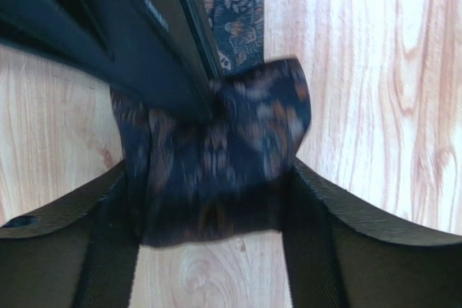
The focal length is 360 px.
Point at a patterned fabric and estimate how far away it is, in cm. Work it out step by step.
Location: (206, 170)
Endpoints: (126, 170), (301, 141)
Size in pixels = √((301 - 126)² + (170 - 141)²) = 177 px
True size ≈ 5.9 cm
Distance from the camera = focal length × true size / size in pixels = 360 × 5.9 / 177 = 12.0 cm
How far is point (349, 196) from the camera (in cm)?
9.7
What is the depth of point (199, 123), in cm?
11.5
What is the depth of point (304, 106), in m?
0.125
